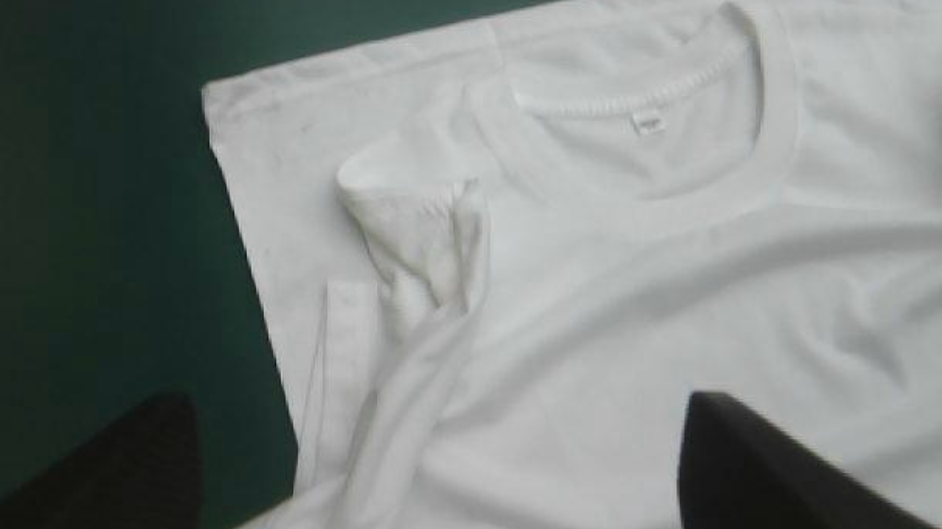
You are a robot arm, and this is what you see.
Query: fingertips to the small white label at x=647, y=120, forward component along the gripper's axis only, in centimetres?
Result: 32.1 centimetres
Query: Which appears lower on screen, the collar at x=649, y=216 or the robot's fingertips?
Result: the robot's fingertips
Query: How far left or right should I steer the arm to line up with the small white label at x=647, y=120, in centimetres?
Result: 11.7 centimetres to the right
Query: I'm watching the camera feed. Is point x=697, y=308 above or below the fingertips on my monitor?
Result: above
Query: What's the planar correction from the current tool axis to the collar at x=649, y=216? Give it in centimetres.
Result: 11.3 centimetres to the right; 5.9 centimetres down
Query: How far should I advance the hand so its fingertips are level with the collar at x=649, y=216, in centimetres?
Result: 28.6 centimetres
